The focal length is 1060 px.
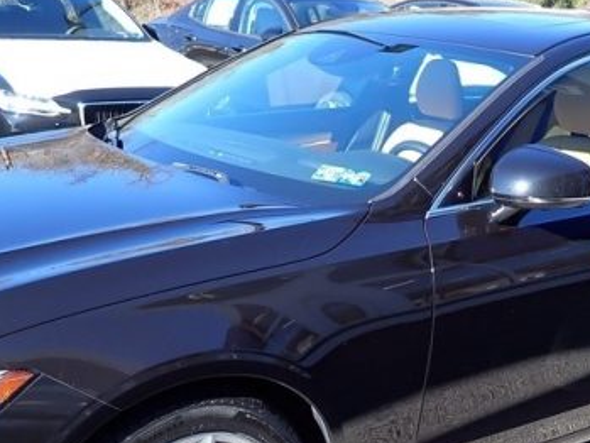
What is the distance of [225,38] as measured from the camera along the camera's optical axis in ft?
38.4

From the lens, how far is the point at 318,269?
9.15 feet

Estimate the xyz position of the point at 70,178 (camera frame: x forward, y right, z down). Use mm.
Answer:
(3364, -705, -132)

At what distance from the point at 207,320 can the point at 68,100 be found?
508cm

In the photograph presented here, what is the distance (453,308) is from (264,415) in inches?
26.3

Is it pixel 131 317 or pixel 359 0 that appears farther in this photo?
pixel 359 0

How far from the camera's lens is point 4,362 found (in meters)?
2.32

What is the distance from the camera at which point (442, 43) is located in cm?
373

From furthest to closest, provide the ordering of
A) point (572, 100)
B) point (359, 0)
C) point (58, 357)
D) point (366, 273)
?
1. point (359, 0)
2. point (572, 100)
3. point (366, 273)
4. point (58, 357)

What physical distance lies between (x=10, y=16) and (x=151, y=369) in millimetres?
6942

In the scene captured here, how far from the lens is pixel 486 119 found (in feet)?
10.7

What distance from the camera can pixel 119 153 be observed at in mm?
3677

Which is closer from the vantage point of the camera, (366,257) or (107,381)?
(107,381)

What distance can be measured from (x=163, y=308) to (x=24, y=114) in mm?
5113

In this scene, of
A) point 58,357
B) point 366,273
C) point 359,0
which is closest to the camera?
point 58,357

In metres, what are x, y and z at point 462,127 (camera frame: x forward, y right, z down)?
(3.23, 0.50, -0.28)

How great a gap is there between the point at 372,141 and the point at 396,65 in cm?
41

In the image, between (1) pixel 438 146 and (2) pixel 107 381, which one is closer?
(2) pixel 107 381

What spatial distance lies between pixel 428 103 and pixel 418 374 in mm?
949

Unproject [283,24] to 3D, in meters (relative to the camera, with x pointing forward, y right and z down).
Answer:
(11.02, -0.12, -1.99)

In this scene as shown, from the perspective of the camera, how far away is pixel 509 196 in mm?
3008

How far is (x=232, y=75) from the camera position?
4252 millimetres

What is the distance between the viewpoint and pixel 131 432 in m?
2.47
